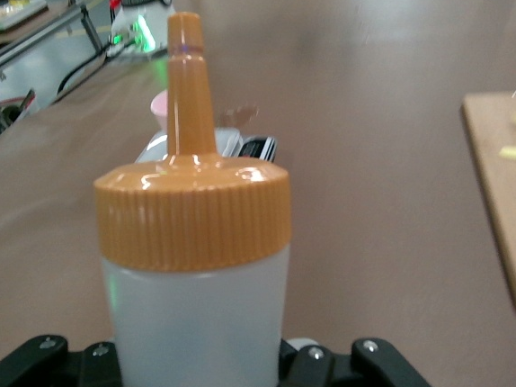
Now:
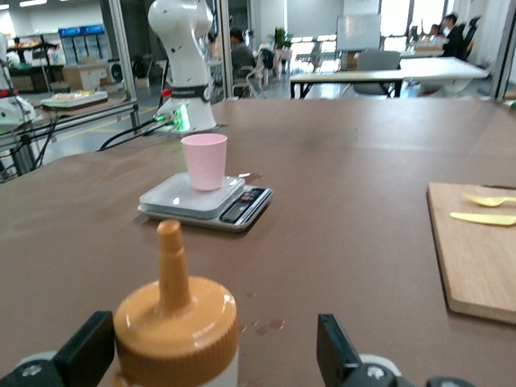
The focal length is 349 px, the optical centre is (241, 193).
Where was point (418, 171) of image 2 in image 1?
[445, 72]
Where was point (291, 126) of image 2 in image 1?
[276, 17]
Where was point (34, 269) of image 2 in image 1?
[26, 307]
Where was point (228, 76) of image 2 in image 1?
out of view
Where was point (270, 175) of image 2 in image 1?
[265, 106]
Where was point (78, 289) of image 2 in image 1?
[82, 331]
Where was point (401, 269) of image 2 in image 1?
[448, 245]
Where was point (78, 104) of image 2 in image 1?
[15, 23]
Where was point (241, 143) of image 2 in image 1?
[221, 58]
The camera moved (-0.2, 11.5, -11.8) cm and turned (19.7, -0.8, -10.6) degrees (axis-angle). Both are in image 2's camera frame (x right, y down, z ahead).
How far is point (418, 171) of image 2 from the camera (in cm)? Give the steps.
In image 1: (445, 72)
Lens distortion: small
Without the rotation = (445, 72) rotated by (-19.7, 0.8, 10.6) degrees = (451, 234)
Disparity in y = 234 - 171 = 63 px
Pixels from centre = 234 - 193 = 41 px
Depth = (focal length * move down - pixels from centre * move ahead) / disparity = (349 * 11.5 - 41 * (-11.8)) / 63 = (4013.5 - (-483.8)) / 63 = 4497.3 / 63 = 71.4 cm
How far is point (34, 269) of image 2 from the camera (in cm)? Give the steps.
In image 1: (26, 307)
Lens distortion: small
Without the rotation = (26, 307) rotated by (-19.7, 0.8, 10.6) degrees = (-36, 408)
Disparity in y = 408 - 269 = 139 px
Pixels from centre = 408 - 193 = 215 px
Depth = (focal length * move down - pixels from centre * move ahead) / disparity = (349 * 11.5 - 215 * (-11.8)) / 139 = (4013.5 - (-2537)) / 139 = 6550.5 / 139 = 47.1 cm
